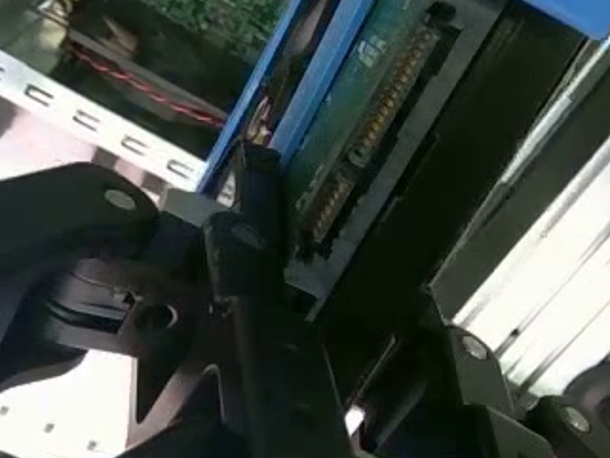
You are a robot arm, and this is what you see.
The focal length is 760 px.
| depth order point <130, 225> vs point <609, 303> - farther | point <609, 303> |
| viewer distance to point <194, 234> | 0.120 meters |
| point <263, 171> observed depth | 0.145 meters |
